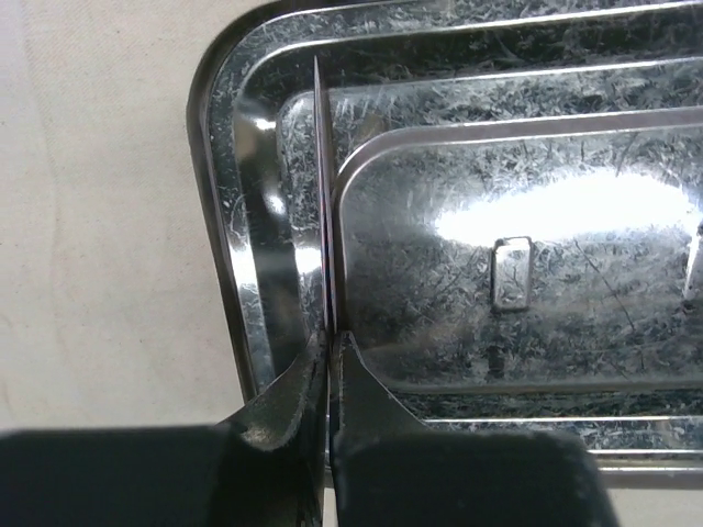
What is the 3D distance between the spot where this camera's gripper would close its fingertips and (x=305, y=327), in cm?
1.1

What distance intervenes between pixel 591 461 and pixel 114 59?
0.148 meters

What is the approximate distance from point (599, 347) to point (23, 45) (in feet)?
0.666

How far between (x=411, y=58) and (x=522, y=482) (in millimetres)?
111

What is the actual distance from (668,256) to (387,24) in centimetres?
11.0

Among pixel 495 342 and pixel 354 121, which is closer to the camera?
pixel 354 121

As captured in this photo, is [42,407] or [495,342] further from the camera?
[42,407]

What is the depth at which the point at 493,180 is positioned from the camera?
0.415ft

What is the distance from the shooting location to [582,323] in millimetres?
142

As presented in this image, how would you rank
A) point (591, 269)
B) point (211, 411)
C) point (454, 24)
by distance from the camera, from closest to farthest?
point (454, 24) → point (591, 269) → point (211, 411)

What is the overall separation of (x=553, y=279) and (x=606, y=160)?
39mm

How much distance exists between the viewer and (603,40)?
11.0 centimetres

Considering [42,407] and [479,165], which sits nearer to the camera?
[479,165]

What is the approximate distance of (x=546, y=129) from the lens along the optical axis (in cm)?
12.0

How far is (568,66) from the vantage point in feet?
0.372

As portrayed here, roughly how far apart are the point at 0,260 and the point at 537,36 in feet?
0.617

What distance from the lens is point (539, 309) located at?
14.1 cm

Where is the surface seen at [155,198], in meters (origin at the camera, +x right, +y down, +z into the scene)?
(-0.066, -0.022, 0.138)

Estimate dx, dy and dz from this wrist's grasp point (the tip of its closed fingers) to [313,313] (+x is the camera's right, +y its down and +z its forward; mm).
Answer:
(-7, -8, 1)

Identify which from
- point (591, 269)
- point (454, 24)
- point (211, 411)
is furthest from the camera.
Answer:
point (211, 411)

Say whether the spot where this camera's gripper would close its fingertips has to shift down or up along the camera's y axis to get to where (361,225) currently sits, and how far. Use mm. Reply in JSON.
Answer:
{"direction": "up", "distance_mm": 37}

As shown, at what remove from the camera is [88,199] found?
0.140 m

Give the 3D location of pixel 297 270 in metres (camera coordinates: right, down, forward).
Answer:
(-0.020, 0.001, 0.143)

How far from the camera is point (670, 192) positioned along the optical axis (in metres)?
0.125

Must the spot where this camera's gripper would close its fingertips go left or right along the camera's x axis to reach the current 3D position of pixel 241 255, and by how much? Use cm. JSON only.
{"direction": "left", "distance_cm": 3.0}

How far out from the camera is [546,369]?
5.88 inches

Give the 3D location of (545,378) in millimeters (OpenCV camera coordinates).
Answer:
(66, 39, 151)
